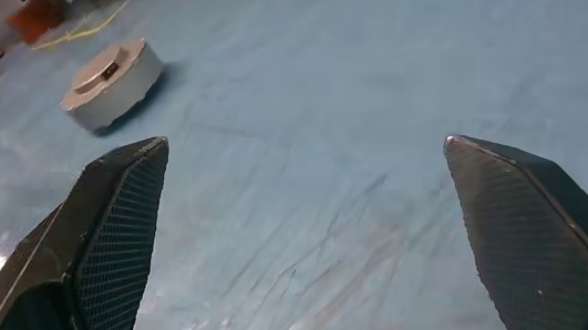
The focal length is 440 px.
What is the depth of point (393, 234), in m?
0.15
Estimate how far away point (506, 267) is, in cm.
7.8
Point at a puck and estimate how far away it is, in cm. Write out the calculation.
Position in the image: (112, 82)
Edge pixels: (72, 116), (152, 51)
Size in the image = sqrt((152 - 72)^2 + (116 - 51)^2) = 103 px
True size ≈ 8.4 cm
Distance from the camera = focal length * true size / size in the image = 440 * 8.4 / 103 = 35.9 cm
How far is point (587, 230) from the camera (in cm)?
6.2
